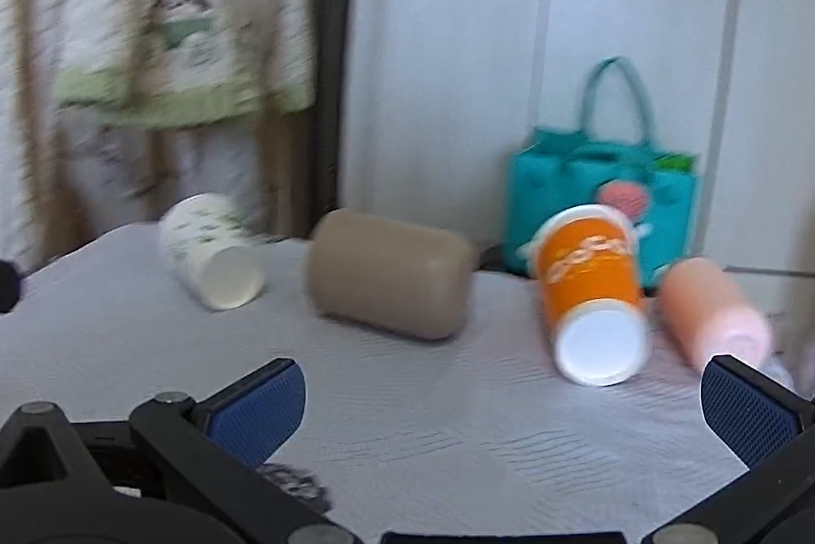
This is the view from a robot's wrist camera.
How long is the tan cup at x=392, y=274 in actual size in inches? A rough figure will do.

Roughly 5 in at its longest.

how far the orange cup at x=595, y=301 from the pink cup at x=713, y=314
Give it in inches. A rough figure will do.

Roughly 4 in in a straight line.

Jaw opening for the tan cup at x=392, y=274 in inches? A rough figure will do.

Approximately 3 in.

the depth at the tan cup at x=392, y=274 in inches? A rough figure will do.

Close to 16 in.

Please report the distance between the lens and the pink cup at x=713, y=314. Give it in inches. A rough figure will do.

Close to 16 in.

